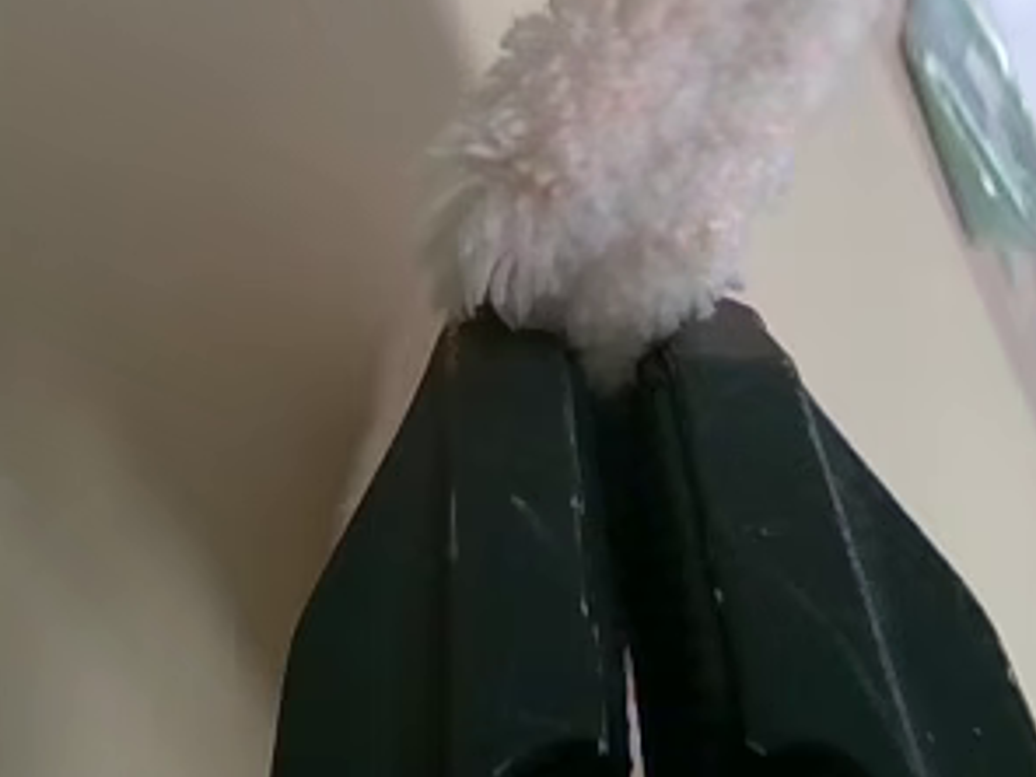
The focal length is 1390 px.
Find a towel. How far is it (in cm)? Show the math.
Location: (687, 75)
Edges: (545, 1), (792, 161)
Span in pixels = sqrt((792 - 545)**2 + (161 - 1)**2) = 294 px
Real span ~ 2.0 cm
Depth = focal length * real span / span in pixels = 1390 * 2.0 / 294 = 9.5 cm
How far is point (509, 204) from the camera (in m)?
0.08
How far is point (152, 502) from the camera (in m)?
0.12
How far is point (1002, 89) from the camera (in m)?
0.73
